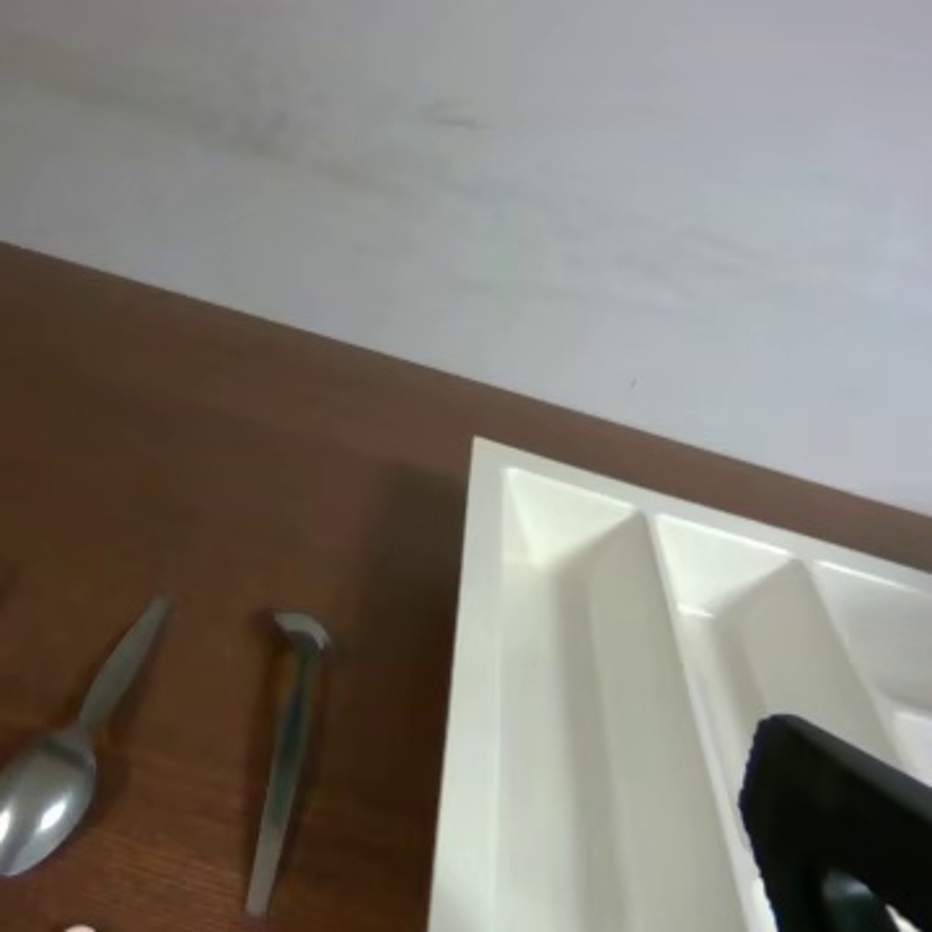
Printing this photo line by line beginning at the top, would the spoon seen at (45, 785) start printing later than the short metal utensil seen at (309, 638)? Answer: yes
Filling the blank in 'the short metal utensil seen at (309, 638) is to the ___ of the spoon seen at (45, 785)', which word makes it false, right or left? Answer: left
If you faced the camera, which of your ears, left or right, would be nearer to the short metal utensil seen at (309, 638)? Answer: right
